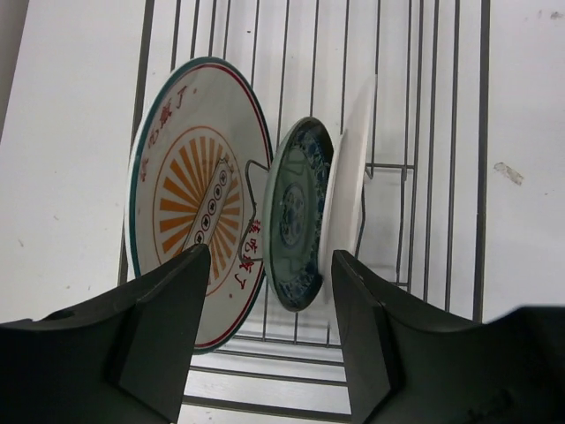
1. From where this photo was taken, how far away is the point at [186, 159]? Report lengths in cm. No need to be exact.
23 cm, roughly.
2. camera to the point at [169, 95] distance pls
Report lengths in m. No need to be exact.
Maybe 0.19 m.
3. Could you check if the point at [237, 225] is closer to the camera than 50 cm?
Yes.
